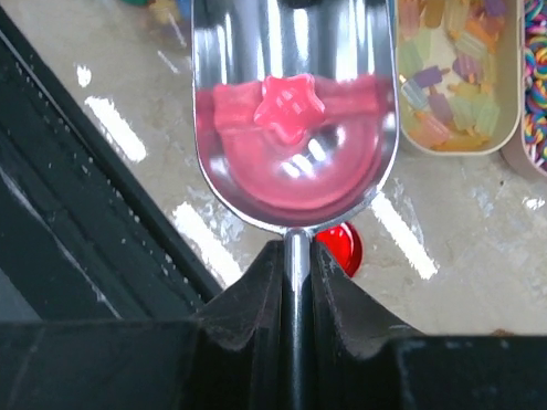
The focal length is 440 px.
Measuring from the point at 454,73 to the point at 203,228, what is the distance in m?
0.25

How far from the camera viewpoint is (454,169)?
370 millimetres

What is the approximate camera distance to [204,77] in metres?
0.13

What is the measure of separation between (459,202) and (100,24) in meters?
0.34

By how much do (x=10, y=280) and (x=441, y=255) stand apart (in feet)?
1.18

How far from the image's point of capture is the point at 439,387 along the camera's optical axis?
31 mm

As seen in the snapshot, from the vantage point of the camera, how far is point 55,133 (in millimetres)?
361

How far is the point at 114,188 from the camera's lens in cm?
36.5

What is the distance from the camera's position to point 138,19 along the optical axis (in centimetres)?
35.9

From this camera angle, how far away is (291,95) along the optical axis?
0.13m

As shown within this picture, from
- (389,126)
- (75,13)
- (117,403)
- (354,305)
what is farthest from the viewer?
(75,13)

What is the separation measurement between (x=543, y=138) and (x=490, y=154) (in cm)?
4.3

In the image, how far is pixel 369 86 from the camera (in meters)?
0.13

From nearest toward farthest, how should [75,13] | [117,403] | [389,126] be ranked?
[117,403], [389,126], [75,13]

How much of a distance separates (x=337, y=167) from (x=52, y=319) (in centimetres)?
32.8

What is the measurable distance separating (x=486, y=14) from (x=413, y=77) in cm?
7.6

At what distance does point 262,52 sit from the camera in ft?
0.44

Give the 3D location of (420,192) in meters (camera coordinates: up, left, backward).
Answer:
(0.011, -0.128, -0.371)

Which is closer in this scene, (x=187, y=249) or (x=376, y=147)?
(x=376, y=147)

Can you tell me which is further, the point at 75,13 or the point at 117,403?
the point at 75,13

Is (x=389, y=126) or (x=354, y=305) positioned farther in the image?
(x=389, y=126)

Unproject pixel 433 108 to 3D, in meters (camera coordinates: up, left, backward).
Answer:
(0.081, -0.135, -0.356)

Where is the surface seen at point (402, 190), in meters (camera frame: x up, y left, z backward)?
(0.013, -0.112, -0.371)
